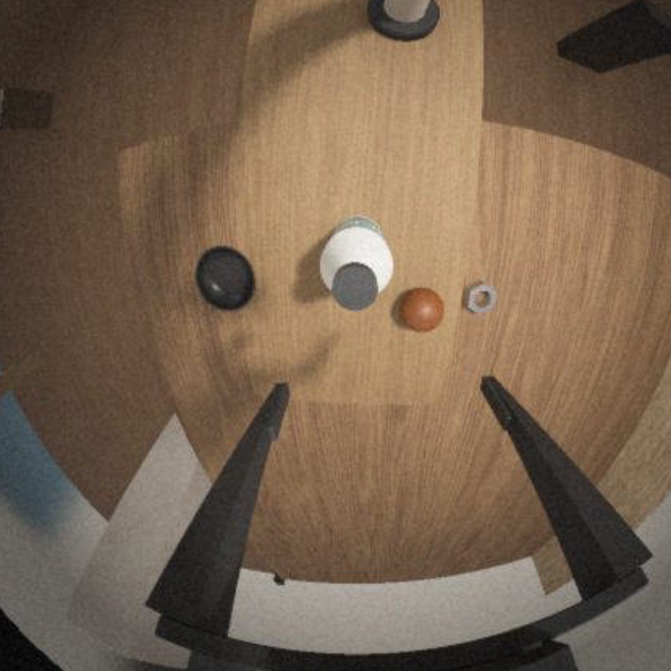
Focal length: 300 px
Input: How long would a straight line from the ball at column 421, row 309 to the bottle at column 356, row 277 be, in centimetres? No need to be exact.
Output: around 17 centimetres
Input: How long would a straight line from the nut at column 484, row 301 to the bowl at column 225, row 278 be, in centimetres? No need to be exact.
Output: around 36 centimetres
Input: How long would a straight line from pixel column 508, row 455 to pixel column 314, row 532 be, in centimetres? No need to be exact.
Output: around 56 centimetres
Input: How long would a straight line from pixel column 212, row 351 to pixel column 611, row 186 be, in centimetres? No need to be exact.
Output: around 68 centimetres
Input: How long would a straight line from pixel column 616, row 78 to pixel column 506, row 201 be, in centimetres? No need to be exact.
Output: around 167 centimetres
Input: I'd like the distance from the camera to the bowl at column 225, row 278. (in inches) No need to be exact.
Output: around 15 inches
